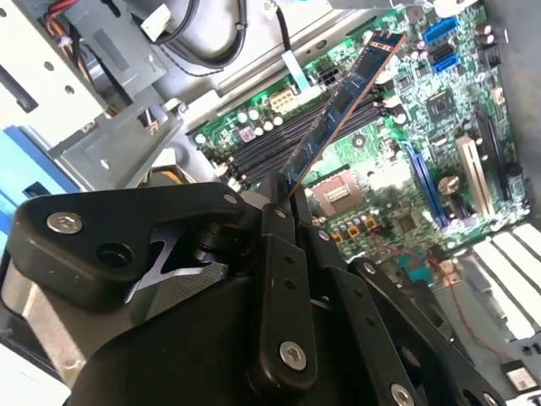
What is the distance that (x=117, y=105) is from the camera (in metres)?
0.265

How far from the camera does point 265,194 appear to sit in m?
0.140

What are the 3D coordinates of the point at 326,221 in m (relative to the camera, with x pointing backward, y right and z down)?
(-0.332, 0.056, 0.019)

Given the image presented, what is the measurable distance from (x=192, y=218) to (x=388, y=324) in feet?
0.216

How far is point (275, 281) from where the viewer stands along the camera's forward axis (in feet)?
0.262

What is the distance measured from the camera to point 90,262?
0.064 meters

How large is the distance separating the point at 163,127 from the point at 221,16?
9.8cm

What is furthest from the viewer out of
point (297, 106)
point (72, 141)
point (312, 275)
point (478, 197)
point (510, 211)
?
point (510, 211)

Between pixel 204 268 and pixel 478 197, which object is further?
pixel 478 197

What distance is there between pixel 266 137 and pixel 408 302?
0.203 metres

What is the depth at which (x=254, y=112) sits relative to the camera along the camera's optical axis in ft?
0.885

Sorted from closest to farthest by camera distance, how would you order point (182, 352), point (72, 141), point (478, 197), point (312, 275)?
1. point (182, 352)
2. point (312, 275)
3. point (72, 141)
4. point (478, 197)

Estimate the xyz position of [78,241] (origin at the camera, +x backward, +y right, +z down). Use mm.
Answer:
(-67, -38, 8)

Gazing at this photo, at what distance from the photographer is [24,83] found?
128 millimetres

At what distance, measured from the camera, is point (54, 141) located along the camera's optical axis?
0.460 ft

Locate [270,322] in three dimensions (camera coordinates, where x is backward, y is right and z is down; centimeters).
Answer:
(-6.7, 0.0, 2.4)

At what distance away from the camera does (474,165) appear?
28.8 centimetres

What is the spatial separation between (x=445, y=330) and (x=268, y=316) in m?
0.253

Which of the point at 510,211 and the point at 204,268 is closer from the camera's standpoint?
the point at 204,268

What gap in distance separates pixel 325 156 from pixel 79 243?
253 mm

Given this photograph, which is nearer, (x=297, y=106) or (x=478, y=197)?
(x=297, y=106)

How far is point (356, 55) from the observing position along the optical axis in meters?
0.256

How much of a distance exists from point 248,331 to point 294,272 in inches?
0.84
